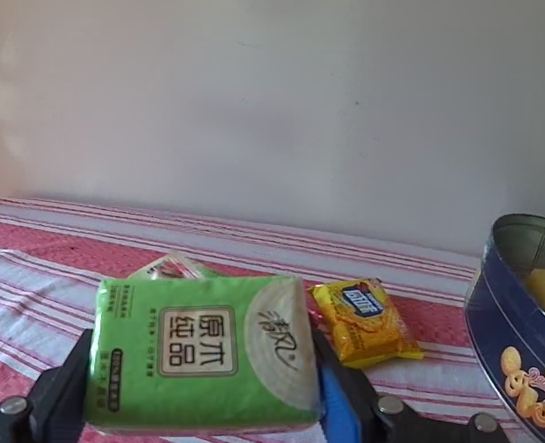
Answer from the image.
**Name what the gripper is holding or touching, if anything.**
a green rectangular pack

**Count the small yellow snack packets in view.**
There is one small yellow packet.

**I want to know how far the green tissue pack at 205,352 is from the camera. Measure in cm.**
8.8 cm

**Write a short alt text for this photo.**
A robot gripper holds up a green packet with Chinese characters over a red and white striped cloth, near a yellow packet and a dark blue tin.

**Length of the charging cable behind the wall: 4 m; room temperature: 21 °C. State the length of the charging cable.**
4 m

